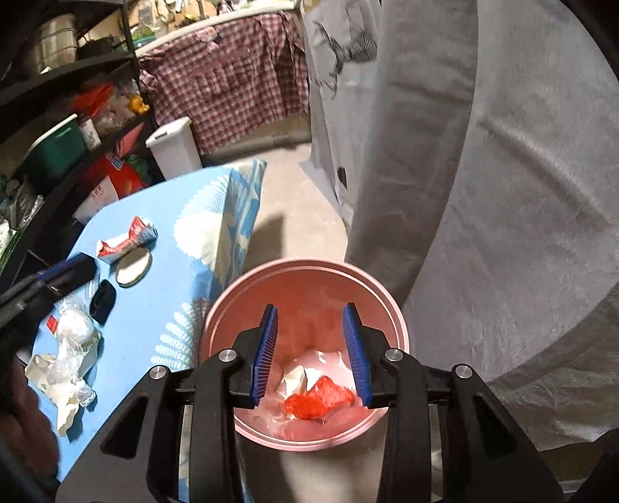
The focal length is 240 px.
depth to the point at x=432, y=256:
27.4 centimetres
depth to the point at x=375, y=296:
29.5 centimetres
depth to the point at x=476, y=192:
16.7 centimetres
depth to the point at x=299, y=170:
105.7 centimetres
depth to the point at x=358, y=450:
35.0 centimetres
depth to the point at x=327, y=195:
88.6 centimetres
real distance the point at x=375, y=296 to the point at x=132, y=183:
107.3 centimetres
